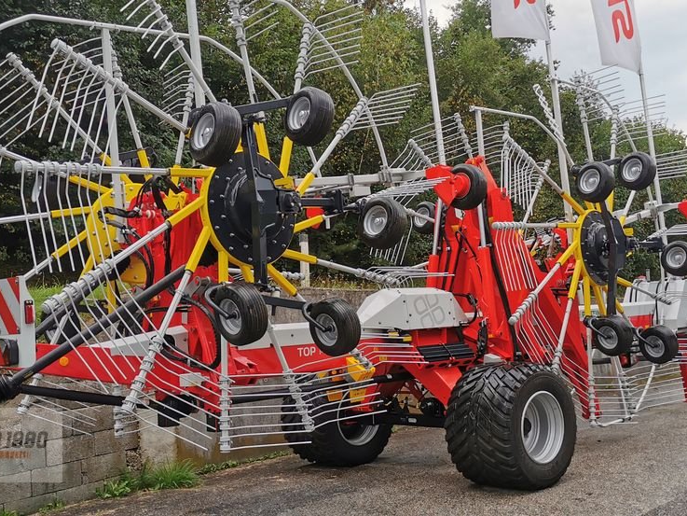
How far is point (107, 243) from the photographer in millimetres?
5810

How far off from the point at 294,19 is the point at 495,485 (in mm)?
11600

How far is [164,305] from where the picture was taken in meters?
5.73

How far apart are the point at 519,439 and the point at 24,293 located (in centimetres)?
336

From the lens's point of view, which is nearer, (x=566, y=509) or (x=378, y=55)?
(x=566, y=509)

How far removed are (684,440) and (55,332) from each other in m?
5.69

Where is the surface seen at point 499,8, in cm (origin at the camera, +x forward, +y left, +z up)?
(1053, -198, 317)

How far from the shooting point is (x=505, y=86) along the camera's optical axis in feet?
74.0

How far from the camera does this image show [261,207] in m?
5.33

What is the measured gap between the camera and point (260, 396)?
5.35 meters

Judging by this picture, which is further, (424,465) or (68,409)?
(424,465)

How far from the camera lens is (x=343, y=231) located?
14911 mm

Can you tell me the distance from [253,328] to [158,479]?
293 centimetres

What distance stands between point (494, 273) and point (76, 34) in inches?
342

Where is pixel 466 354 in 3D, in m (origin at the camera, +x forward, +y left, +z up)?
(6.93, -1.03, -0.80)

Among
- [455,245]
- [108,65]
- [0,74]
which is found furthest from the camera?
[0,74]

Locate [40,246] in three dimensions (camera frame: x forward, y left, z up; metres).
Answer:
(11.67, 4.10, 0.15)

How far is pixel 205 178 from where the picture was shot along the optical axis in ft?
17.8

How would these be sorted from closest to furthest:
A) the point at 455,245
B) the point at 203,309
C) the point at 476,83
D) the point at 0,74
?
the point at 203,309 → the point at 455,245 → the point at 0,74 → the point at 476,83

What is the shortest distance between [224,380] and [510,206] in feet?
11.8

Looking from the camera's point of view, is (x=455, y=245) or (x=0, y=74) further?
(x=0, y=74)

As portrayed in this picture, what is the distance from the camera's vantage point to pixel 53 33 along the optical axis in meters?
12.5

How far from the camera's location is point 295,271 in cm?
1232
